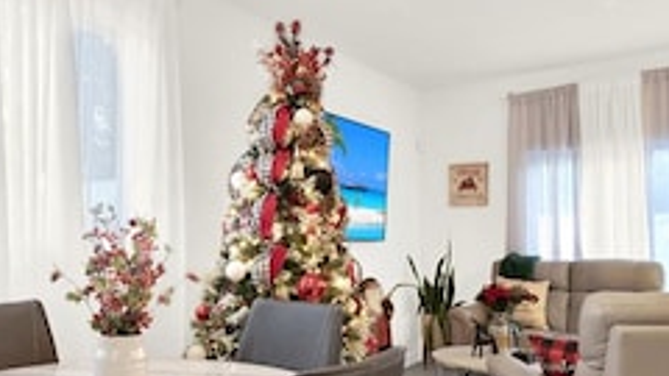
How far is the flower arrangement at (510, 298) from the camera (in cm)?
418.8
